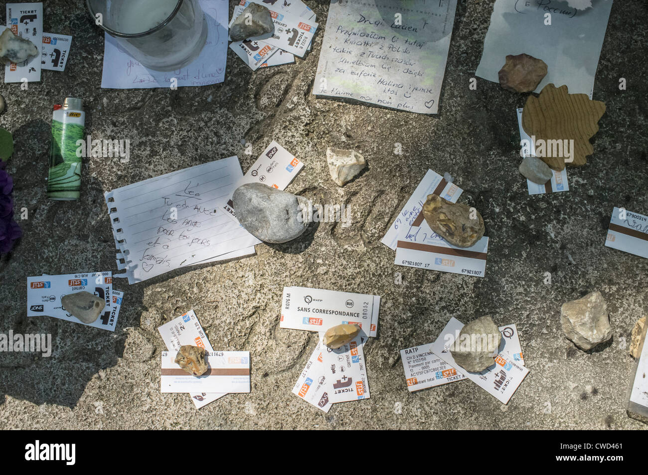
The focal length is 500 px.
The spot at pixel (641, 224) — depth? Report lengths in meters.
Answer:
About 0.362 m
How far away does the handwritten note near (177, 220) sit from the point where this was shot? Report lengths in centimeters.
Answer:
About 36.8 cm
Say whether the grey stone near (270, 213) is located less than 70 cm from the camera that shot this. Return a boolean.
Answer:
True
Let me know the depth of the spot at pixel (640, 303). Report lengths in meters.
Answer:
About 0.361 m
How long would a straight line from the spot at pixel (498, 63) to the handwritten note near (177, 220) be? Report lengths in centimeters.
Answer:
About 26.3 cm
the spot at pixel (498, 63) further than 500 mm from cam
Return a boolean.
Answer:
False
